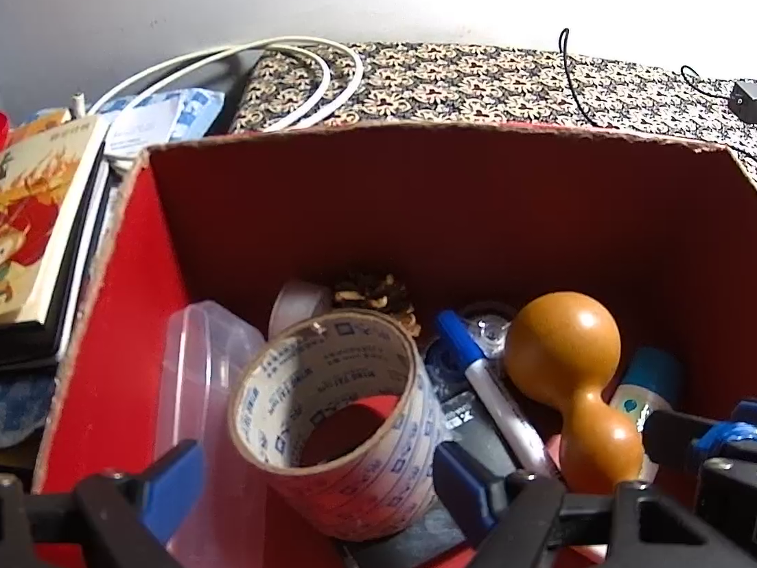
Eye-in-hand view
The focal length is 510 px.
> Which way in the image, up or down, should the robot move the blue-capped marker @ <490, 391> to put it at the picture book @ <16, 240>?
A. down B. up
B
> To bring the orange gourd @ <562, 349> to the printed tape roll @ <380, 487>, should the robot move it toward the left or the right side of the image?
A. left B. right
A
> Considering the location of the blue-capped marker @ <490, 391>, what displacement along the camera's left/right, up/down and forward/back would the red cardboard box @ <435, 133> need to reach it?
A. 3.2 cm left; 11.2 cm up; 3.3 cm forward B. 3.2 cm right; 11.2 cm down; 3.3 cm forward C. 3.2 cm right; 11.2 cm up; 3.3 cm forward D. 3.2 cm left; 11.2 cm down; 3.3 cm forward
B
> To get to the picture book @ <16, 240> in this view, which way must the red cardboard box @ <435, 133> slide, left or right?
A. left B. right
A
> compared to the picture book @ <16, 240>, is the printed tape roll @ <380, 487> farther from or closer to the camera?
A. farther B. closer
B
